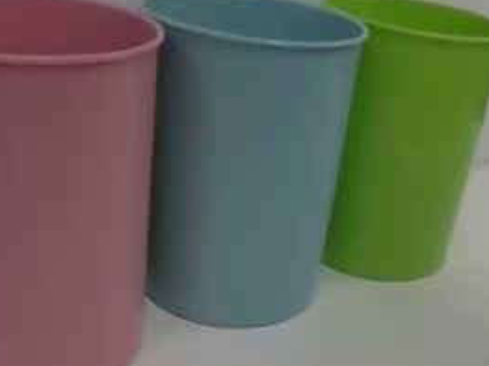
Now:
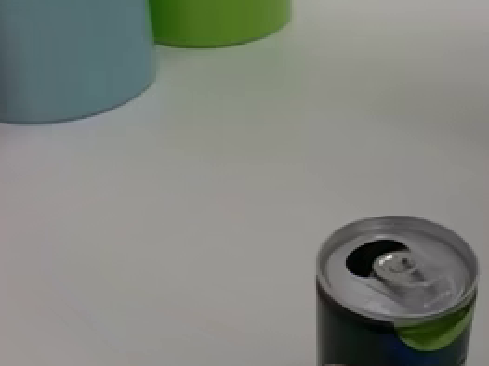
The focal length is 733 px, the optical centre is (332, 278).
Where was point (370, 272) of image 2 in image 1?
out of view
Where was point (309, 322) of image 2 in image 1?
out of view
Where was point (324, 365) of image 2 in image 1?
out of view
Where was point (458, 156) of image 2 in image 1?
out of view
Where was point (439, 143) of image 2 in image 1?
out of view
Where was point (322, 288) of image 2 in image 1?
out of view
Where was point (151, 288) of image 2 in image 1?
out of view
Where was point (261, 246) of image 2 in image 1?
out of view
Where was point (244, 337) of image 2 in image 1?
out of view
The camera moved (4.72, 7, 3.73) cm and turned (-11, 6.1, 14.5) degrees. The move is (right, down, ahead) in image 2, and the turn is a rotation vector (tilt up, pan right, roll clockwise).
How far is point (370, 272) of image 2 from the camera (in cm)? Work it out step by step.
Match in image 1: out of view, so can't triangulate
Estimated depth ≈ 23.6 cm
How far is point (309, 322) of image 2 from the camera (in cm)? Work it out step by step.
Match in image 1: out of view, so can't triangulate
Estimated depth ≈ 36.0 cm
